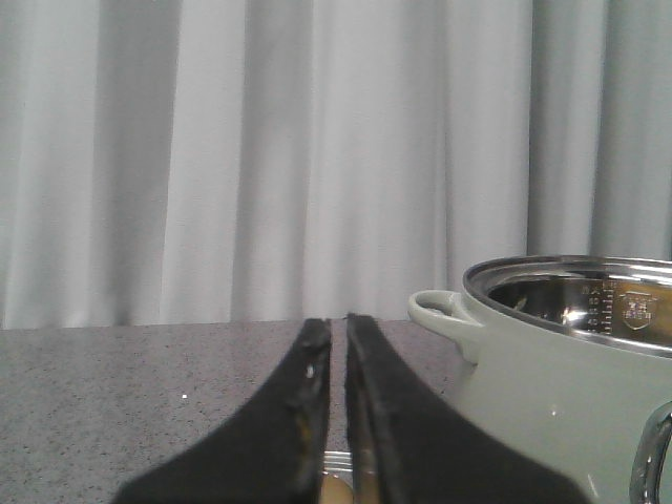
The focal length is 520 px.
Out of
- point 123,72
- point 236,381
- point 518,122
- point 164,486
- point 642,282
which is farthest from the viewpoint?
point 518,122

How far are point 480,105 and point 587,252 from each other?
26.4 cm

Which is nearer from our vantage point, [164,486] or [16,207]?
[164,486]

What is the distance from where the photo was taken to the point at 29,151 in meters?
0.62

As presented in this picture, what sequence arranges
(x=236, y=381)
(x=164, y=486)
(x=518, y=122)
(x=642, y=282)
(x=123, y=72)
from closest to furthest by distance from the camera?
(x=164, y=486), (x=642, y=282), (x=236, y=381), (x=123, y=72), (x=518, y=122)

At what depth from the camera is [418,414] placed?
0.07 metres

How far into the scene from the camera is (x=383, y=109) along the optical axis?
0.66 meters

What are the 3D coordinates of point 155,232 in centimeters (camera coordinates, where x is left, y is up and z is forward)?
(23.3, -0.2, 66.9)

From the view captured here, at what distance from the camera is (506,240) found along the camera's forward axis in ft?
2.34

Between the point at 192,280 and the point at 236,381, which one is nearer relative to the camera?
the point at 236,381

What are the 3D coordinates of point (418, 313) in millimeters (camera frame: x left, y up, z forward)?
(-51, -51, 322)

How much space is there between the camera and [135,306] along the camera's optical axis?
678 millimetres

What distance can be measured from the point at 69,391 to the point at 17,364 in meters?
0.10

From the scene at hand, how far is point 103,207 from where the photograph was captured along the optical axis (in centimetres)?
63.7

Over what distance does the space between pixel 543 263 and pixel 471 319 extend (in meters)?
0.16

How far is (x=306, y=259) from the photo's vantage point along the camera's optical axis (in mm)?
705

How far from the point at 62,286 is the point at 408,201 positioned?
45.6 cm

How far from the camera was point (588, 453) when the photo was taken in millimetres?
247

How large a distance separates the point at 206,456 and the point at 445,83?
0.69 meters

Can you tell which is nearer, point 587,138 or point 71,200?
point 71,200

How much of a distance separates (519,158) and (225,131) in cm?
38.7

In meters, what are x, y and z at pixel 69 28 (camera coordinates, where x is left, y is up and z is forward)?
(0.308, 0.234, 0.604)

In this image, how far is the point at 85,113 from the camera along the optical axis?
0.62 meters
